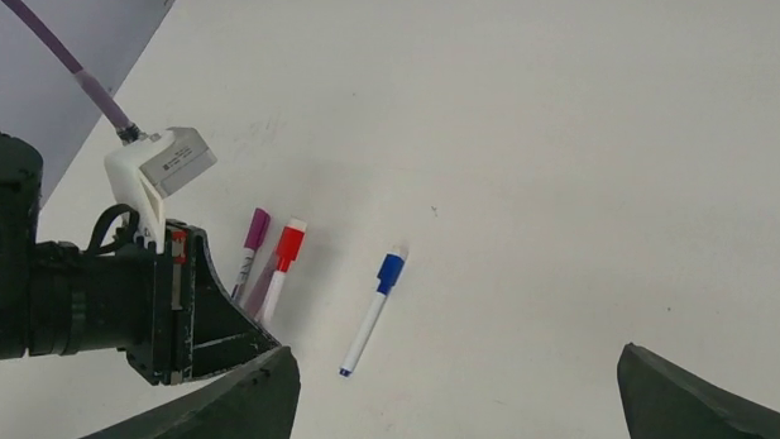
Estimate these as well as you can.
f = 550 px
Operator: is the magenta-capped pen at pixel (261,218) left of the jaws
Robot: Yep
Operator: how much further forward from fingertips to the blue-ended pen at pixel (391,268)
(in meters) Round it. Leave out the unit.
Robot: 0.21
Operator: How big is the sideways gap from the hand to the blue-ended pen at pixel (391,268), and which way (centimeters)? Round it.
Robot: left by 6
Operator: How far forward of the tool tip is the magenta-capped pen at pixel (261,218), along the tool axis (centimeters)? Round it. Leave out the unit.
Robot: 29
